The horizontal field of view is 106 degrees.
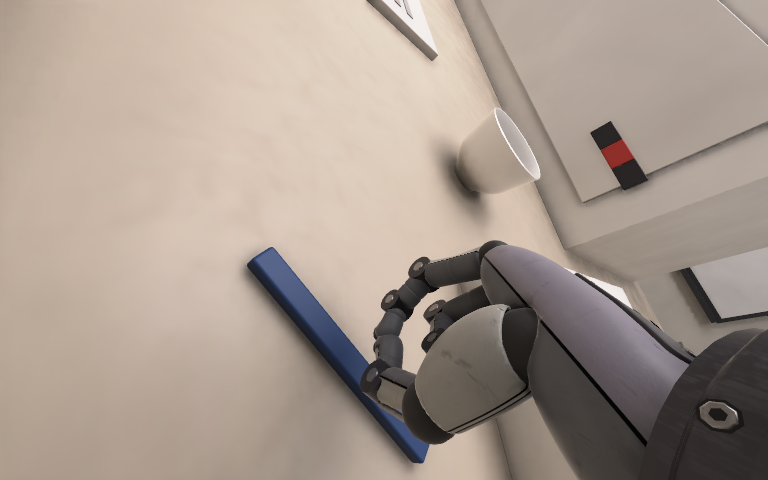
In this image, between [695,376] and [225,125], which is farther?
[225,125]

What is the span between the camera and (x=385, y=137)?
1.016 feet

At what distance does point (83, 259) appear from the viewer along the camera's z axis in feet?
0.370

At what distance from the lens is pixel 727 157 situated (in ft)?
1.598

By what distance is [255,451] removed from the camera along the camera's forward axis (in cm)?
12.5

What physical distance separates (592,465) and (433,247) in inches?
9.36

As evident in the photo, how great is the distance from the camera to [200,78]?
0.599 ft

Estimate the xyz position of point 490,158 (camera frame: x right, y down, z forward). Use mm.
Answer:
(124, -95, 343)

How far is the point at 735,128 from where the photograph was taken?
481 millimetres

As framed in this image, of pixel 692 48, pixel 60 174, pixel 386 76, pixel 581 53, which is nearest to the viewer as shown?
pixel 60 174

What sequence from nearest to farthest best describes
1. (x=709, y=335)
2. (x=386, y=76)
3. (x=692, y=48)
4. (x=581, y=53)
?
(x=386, y=76), (x=692, y=48), (x=581, y=53), (x=709, y=335)

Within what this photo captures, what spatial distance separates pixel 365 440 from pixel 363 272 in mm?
99

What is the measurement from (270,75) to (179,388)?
21.7 cm

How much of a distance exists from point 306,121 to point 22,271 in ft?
0.593

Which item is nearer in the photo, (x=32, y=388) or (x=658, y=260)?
(x=32, y=388)

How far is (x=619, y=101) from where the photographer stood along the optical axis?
23.91 inches

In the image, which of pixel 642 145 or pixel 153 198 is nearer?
pixel 153 198

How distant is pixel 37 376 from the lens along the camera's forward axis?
9.4 centimetres

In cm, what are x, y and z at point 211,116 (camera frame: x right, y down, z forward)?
(-10.4, -7.4, 17.7)

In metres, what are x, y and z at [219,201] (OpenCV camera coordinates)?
(-0.089, -0.021, 0.159)

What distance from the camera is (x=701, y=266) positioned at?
252.5 cm

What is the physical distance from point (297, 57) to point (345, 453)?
0.980 feet

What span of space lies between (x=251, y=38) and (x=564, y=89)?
73.2 centimetres
